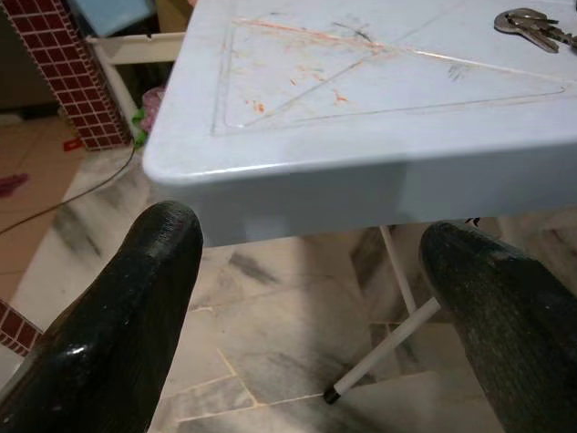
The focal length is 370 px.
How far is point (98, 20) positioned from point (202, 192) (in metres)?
1.350

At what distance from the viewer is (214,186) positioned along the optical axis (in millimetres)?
156

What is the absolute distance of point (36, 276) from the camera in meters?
1.076

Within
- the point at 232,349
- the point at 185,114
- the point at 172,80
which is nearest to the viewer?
the point at 185,114

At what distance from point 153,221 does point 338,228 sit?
4.21 inches

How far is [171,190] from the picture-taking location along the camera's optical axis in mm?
158

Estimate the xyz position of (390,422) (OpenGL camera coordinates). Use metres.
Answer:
(0.212, -0.428, -0.755)

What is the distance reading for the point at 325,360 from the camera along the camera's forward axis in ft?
2.758

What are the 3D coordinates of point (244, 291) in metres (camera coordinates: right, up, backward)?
(-0.115, -0.199, -0.979)

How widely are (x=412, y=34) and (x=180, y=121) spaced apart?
0.514ft

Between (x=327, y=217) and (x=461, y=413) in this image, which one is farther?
(x=461, y=413)

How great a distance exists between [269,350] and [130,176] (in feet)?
2.860

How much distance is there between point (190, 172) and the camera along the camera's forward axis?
156mm

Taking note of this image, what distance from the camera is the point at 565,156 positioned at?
0.509 ft

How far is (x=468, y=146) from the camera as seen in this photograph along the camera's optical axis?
0.152 m

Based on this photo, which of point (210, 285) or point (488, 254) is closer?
point (488, 254)

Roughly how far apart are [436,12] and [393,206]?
0.559 feet

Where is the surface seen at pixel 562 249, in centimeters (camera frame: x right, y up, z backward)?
(74.9, -9.0, -98.7)

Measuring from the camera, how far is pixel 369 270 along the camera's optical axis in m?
0.990

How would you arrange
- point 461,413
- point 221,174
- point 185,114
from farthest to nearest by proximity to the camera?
1. point 461,413
2. point 185,114
3. point 221,174

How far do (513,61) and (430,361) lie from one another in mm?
775

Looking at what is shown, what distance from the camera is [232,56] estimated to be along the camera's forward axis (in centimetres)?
22.9

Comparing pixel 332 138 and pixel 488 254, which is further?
pixel 332 138
